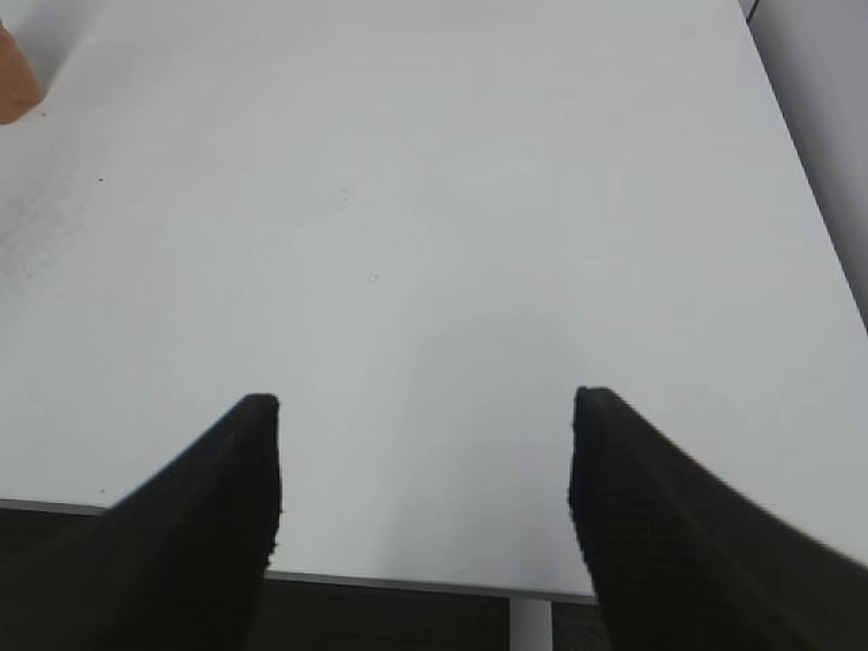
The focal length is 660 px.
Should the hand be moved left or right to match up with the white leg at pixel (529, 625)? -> Right.
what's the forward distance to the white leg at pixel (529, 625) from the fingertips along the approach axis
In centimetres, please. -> 14.5 cm.
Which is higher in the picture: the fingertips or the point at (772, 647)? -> The fingertips.
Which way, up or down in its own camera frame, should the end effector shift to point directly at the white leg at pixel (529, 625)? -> Down.
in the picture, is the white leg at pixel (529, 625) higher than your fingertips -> No.
